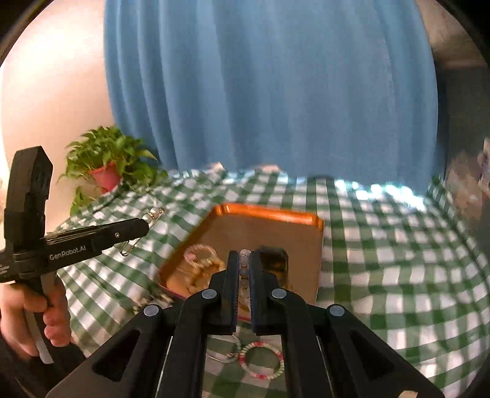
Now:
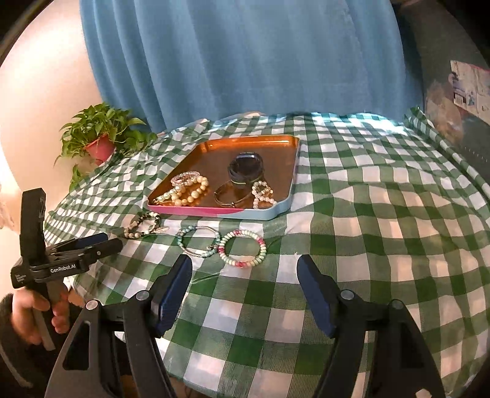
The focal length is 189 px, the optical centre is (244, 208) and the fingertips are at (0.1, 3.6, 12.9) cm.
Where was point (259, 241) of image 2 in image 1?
[279, 356]
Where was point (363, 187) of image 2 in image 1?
[382, 296]
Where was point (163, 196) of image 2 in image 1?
[176, 275]
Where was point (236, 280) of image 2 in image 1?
[256, 388]
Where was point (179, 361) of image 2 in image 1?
out of view
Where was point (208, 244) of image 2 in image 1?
[228, 349]
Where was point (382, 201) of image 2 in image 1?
[395, 310]
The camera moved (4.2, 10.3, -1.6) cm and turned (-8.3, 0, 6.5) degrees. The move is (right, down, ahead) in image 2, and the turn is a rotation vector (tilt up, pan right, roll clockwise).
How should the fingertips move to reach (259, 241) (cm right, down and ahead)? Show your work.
Match in image 1: (279, 356)
Lens distortion: too large to triangulate
Estimated depth ≈ 20.4 cm
Right of the camera ≈ 1.7 cm
Down from the camera ≈ 3.7 cm
From the fingertips = (right, down, depth) - fingertips = (1.7, 3.7, 20.4) - (0.1, 3.6, 12.9) = (1.6, 0.1, 7.5) cm
If I closed now, would that point be between the fingertips? no
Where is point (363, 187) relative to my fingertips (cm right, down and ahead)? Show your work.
Match in image 1: (382, 296)
Lens distortion: too large to triangulate
Estimated depth ≈ 22.6 cm
Right of the camera ≈ 16.8 cm
Down from the camera ≈ -2.8 cm
From the fingertips = (right, down, depth) - fingertips = (16.8, -2.8, 22.6) - (0.1, 3.6, 12.9) = (16.7, -6.4, 9.7) cm
If I closed now, would that point be between the fingertips? no
